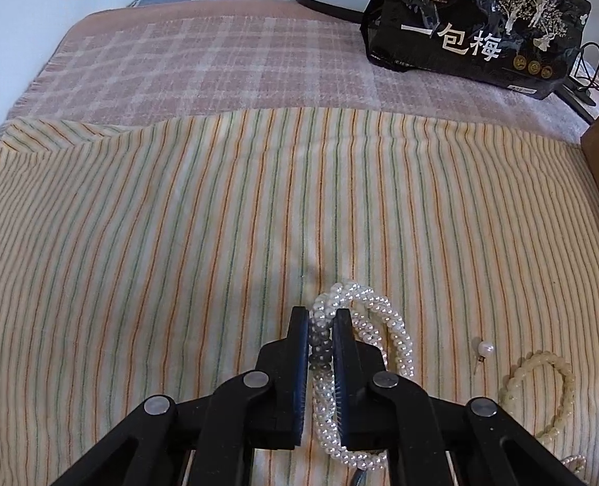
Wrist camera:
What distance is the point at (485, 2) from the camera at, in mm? 186 millimeters.
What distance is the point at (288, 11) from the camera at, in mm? 310 millimeters.
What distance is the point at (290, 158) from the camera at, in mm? 193 millimeters.
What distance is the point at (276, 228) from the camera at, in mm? 171 millimeters.
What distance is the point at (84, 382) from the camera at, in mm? 126 millimeters.
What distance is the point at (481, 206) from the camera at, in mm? 185 millimeters.
